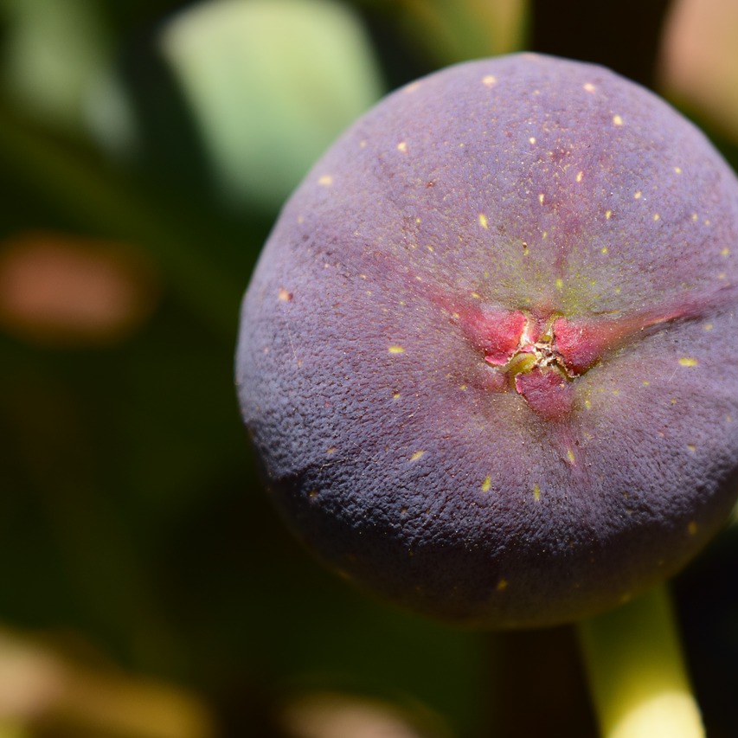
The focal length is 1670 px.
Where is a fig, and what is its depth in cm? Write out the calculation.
Location: (510, 347)
Edge pixels: (422, 612), (608, 72)
Size in the image = √((608 − 422)² + (612 − 72)²) = 571 px
Real size ≈ 4.6 cm
Distance = focal length × real size / size in the image = 1670 × 4.6 / 571 = 13.5 cm
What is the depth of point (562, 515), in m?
0.132
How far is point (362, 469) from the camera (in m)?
0.132
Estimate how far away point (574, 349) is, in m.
0.134
